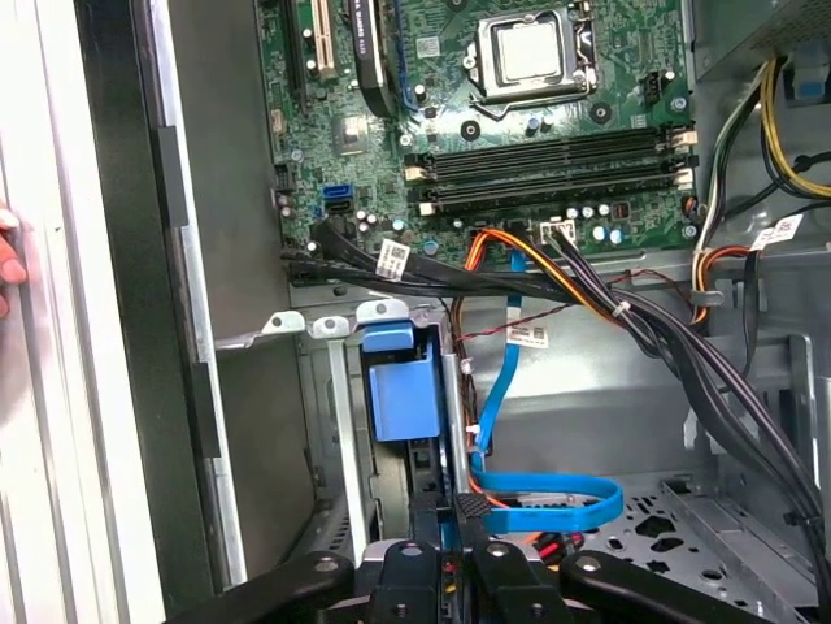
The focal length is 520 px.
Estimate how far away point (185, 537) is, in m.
0.166
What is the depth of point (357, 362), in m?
0.182
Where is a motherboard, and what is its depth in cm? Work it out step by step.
Location: (434, 122)
Opposite edges: (270, 131), (694, 131)
Size in pixels = 694 - 270 = 424 px
Real size: about 24.0 cm
Distance from the camera = focal length * real size / size in pixels = 520 * 24.0 / 424 = 29.4 cm
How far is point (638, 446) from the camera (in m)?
0.324
